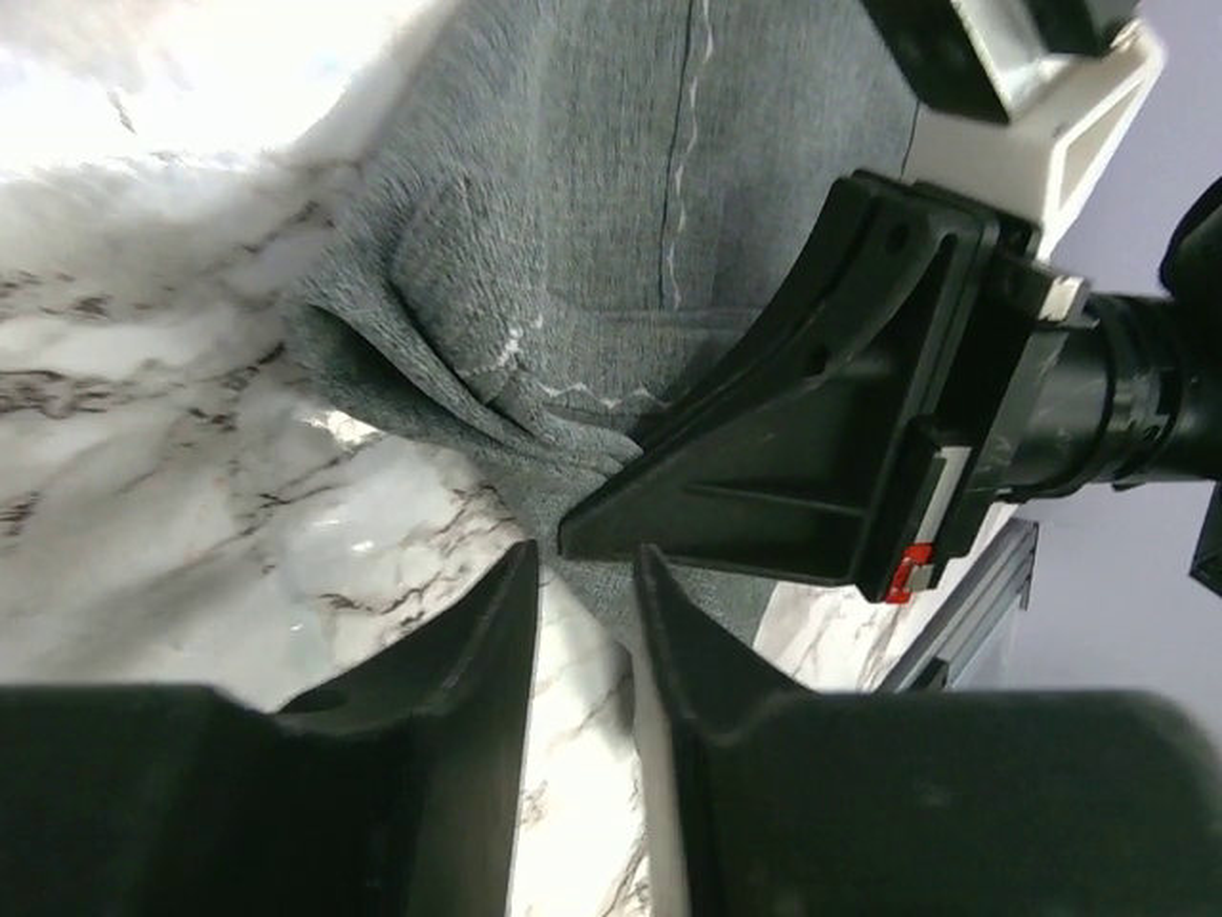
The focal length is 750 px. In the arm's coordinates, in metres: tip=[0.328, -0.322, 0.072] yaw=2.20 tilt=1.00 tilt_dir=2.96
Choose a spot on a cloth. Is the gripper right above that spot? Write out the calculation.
Cloth: at (600, 180)
Spot straight below the gripper: (430, 510)
Error right in the image ≈ 0.057 m
Error up in the image ≈ 0.080 m
Image right, in the arm's axes = (cos(yaw), sin(yaw)) = (cos(2.20), sin(2.20)) = (-0.589, 0.808)
Image up, in the arm's axes = (-sin(yaw), cos(yaw)) = (-0.808, -0.589)
Move = error right × image right + error up × image up = 0.057 × (-0.589, 0.808) + 0.080 × (-0.808, -0.589) = (-0.098, -0.001) m
Target = tip + move = (0.328, -0.322) + (-0.098, -0.001) = (0.230, -0.323) m
Distance to move = √((-0.098)² + (-0.001)²) = 0.098 m
Lined up (within 0.02 m)? 0.098 ≥ 0.02, so no
